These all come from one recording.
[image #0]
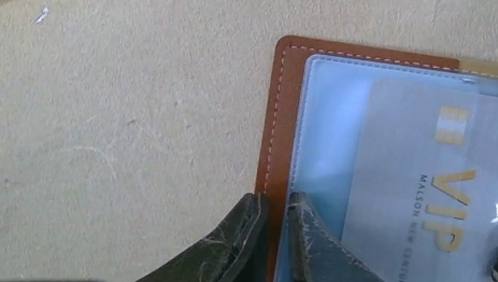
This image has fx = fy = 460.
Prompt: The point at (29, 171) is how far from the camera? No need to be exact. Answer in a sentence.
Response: The point at (29, 171) is at a depth of 17 cm.

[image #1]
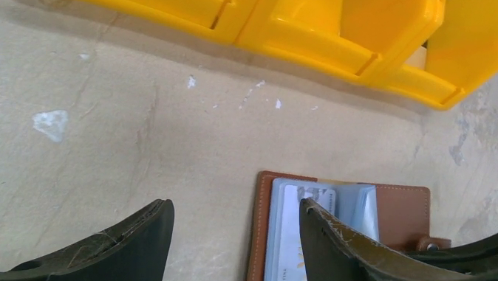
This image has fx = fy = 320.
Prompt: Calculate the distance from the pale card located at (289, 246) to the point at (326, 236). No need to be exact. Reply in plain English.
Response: Straight-line distance, the pale card located at (289, 246) to the point at (326, 236): 15 cm.

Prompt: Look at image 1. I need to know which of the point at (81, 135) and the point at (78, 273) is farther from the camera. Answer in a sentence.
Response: Depth comparison of the point at (81, 135) and the point at (78, 273): the farther is the point at (81, 135).

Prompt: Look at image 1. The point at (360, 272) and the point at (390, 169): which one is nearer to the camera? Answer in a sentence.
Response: Depth-wise, of the point at (360, 272) and the point at (390, 169), the nearer is the point at (360, 272).

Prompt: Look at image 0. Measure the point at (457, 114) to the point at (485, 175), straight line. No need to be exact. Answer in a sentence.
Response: The distance separating the point at (457, 114) and the point at (485, 175) is roughly 2 cm.

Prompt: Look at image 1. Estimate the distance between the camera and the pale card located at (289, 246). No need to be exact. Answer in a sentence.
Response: The camera is separated from the pale card located at (289, 246) by 23 cm.

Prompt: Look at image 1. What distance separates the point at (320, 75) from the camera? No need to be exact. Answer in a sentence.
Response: The photo places the point at (320, 75) at a depth of 27 cm.

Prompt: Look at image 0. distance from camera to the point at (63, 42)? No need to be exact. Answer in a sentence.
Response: Seen from the camera, the point at (63, 42) lies at a depth of 17 cm.

